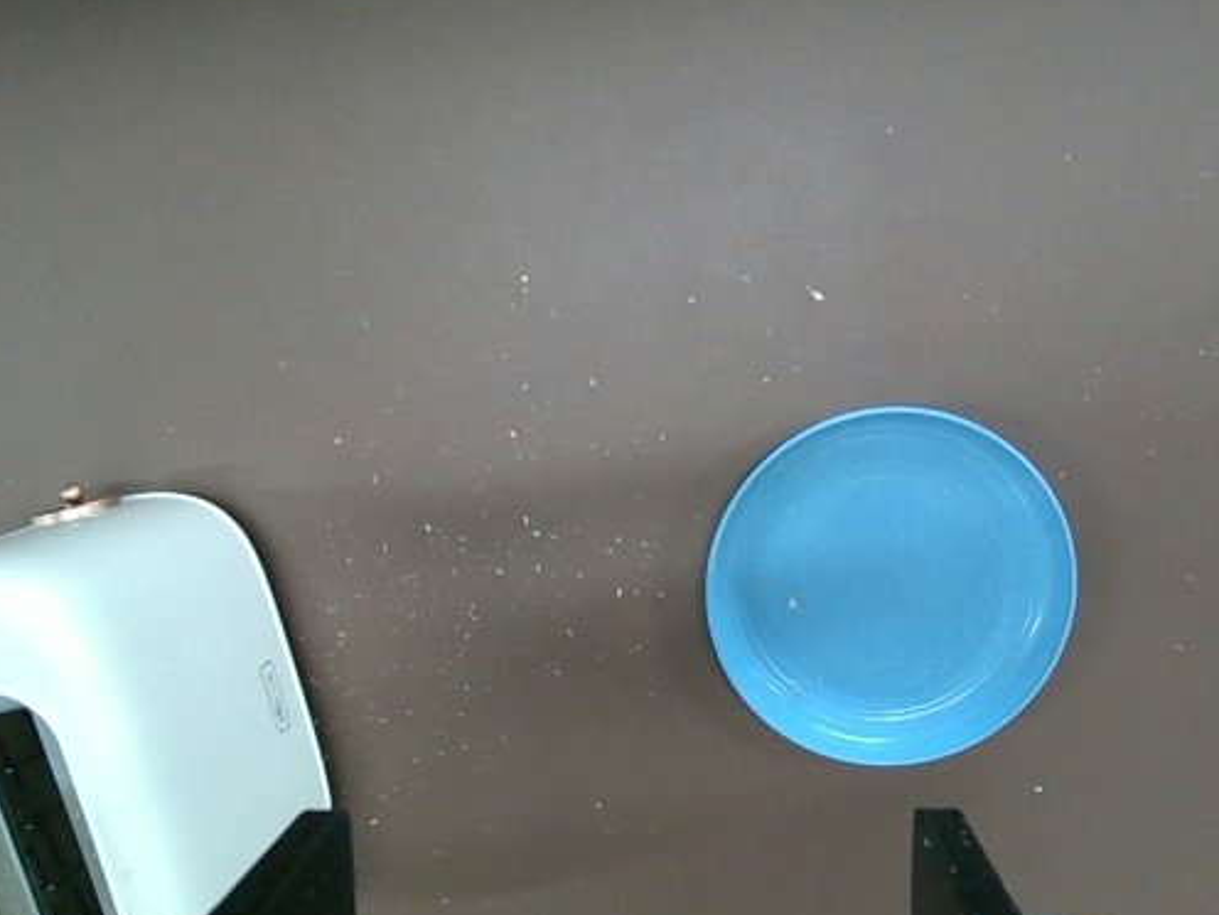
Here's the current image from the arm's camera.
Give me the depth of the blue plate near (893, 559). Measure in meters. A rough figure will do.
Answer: 0.52
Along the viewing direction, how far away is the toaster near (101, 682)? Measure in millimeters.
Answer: 374
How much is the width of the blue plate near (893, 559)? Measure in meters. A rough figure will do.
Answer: 0.20
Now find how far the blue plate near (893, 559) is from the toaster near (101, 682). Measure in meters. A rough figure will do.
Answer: 0.38
